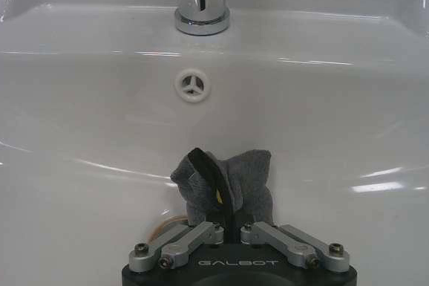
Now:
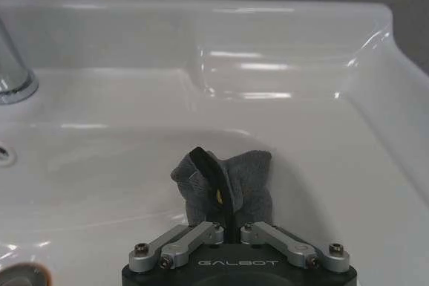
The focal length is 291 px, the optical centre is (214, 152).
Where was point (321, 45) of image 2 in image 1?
out of view
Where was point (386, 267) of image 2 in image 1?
out of view
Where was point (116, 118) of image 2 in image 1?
[331, 57]
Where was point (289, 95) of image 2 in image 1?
out of view
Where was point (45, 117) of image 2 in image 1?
[248, 49]
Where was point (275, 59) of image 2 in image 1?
out of view
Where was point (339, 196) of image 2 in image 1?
out of view
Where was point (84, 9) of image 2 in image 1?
out of view
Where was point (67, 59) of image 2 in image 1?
out of view
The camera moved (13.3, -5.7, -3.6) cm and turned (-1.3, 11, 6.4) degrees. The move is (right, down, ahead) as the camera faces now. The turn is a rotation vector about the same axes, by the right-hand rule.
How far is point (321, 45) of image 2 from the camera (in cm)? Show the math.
In image 1: out of view, so can't triangulate
Depth by eye ≈ 32.2 cm
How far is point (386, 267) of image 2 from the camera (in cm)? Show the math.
In image 1: out of view, so can't triangulate
Depth by eye ≈ 18.9 cm
